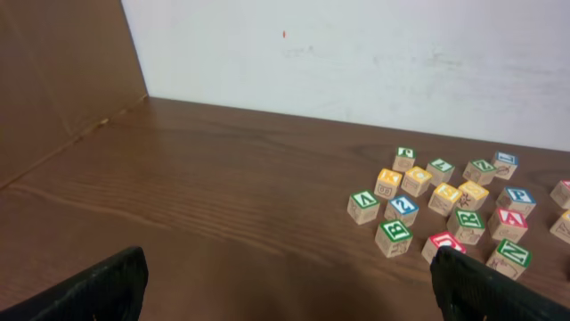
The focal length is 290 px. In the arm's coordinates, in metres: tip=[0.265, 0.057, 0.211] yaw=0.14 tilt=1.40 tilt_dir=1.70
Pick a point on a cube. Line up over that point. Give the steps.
Cube: at (466, 226)
Where the gripper would land: below the image
Error right in the image: about 0.223 m
Error up in the image: about 0.180 m
Image right, in the arm's axes = (cos(yaw), sin(yaw)) = (cos(0.14), sin(0.14)) = (0.990, 0.140)
Image up, in the arm's axes = (-sin(yaw), cos(yaw)) = (-0.140, 0.990)
Move = error right * image right + error up * image up = 0.223 * (0.990, 0.140) + 0.180 * (-0.140, 0.990) = (0.196, 0.209) m
New position = tip + move = (0.265, 0.057) + (0.196, 0.209) = (0.461, 0.266) m
Length of the move = sqrt(0.196^2 + 0.209^2) = 0.287 m
Lined up to begin with (within 0.02 m)? 0.287 >= 0.02, so no
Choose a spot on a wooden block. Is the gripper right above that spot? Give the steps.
Wooden block: at (403, 209)
Where the gripper would land: below the image
Error right in the image: about 0.155 m
Error up in the image: about 0.209 m
Image right, in the arm's axes = (cos(yaw), sin(yaw)) = (cos(0.14), sin(0.14)) = (0.990, 0.140)
Image up, in the arm's axes = (-sin(yaw), cos(yaw)) = (-0.140, 0.990)
Move = error right * image right + error up * image up = 0.155 * (0.990, 0.140) + 0.209 * (-0.140, 0.990) = (0.124, 0.229) m
New position = tip + move = (0.265, 0.057) + (0.124, 0.229) = (0.389, 0.286) m
Length of the move = sqrt(0.124^2 + 0.229^2) = 0.260 m
Lined up (within 0.02 m)? 0.260 >= 0.02, so no
